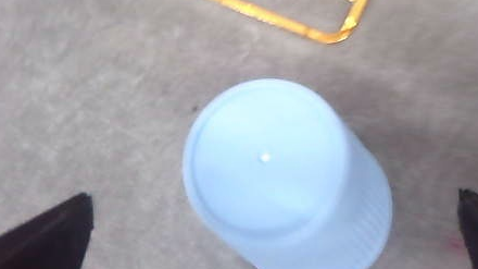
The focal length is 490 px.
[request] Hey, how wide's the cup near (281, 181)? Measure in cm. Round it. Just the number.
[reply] 5
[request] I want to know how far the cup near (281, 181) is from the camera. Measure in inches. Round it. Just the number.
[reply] 6
